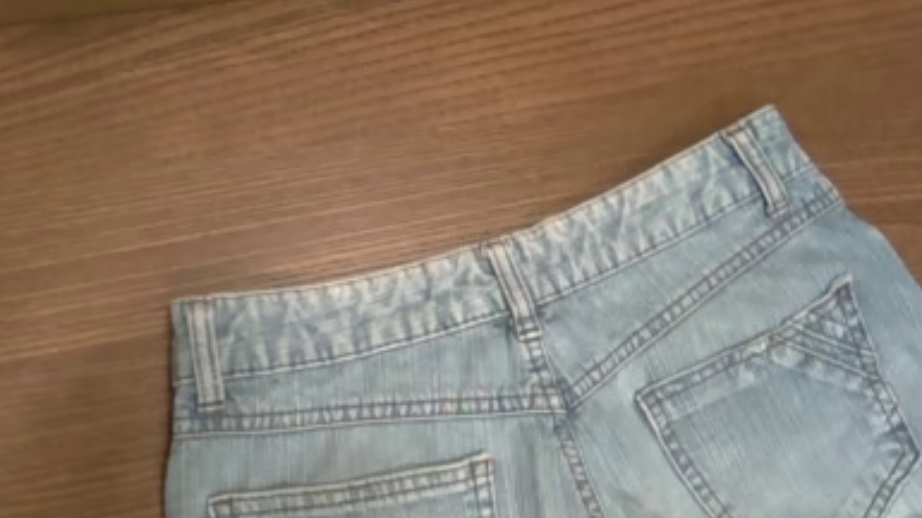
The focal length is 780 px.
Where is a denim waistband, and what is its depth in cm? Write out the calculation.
Position in the image: (298, 327)
Opposite edges: (175, 369), (810, 161)
Size in the image = sqrt((810 - 175)^2 + (369 - 161)^2) = 668 px
Physical size: about 35.2 cm
Depth = focal length * physical size / size in the image = 780 * 35.2 / 668 = 41.1 cm
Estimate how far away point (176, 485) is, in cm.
36.4
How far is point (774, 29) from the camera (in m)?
0.44
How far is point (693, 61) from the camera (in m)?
0.43
